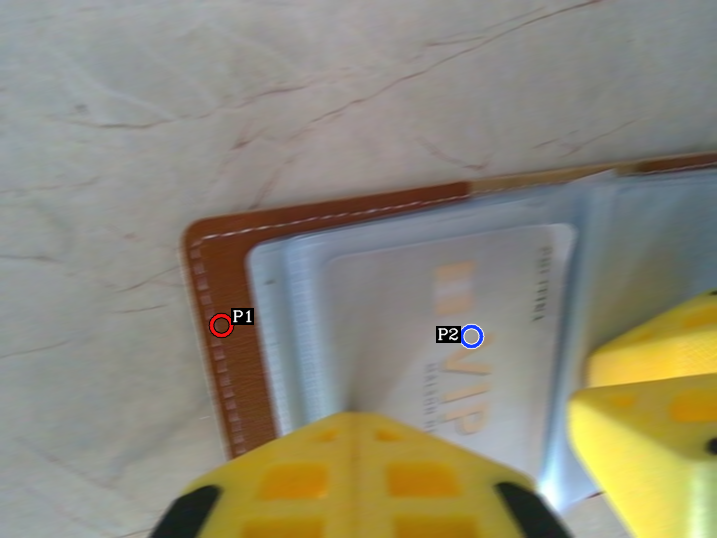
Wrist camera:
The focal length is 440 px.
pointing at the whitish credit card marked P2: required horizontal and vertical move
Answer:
Translate 0.026 meters to the right and 0.016 meters up.
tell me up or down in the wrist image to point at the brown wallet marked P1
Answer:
Shift up.
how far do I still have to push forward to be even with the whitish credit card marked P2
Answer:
The whitish credit card marked P2: 0.013 meters.
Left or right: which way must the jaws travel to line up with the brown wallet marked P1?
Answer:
Should be left.
